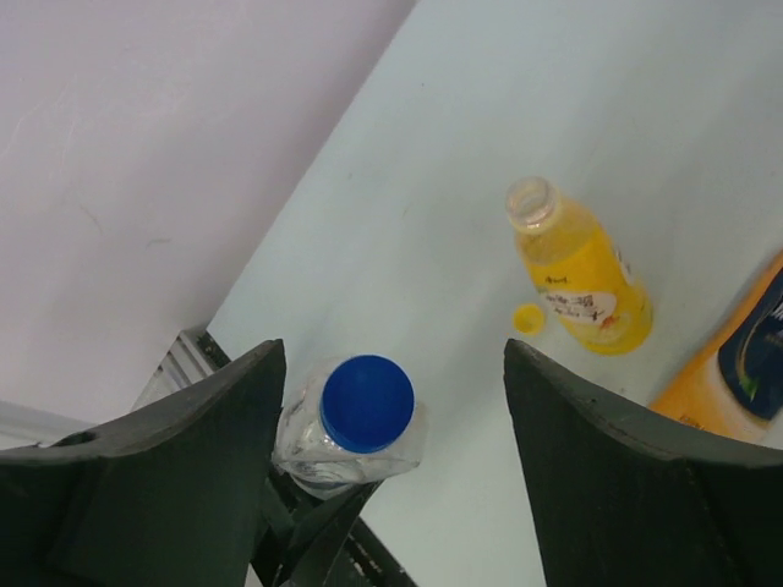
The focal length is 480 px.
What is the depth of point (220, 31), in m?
0.664
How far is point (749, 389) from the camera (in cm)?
30.5
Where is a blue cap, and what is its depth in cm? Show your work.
Location: (368, 402)
Endpoints: (332, 438), (400, 370)
Size in the image = sqrt((400 - 332)^2 + (438 - 370)^2) = 96 px
True size ≈ 3.1 cm
Depth = focal length * true size / size in the image = 480 * 3.1 / 96 = 15.5 cm
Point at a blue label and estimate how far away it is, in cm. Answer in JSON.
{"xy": [751, 355], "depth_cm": 31.1}
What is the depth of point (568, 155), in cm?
50.9
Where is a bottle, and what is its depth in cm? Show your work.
Location: (580, 274)
Endpoints: (538, 291), (611, 240)
Size in the image = sqrt((611 - 538)^2 + (291 - 240)^2) = 89 px
True size ≈ 5.5 cm
Depth = focal length * true size / size in the image = 480 * 5.5 / 89 = 29.7 cm
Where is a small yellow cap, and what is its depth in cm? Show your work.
Location: (529, 317)
Endpoints: (513, 319), (545, 319)
Size in the image = 545 - 513 = 32 px
True size ≈ 3.1 cm
Depth = focal length * true size / size in the image = 480 * 3.1 / 32 = 46.5 cm
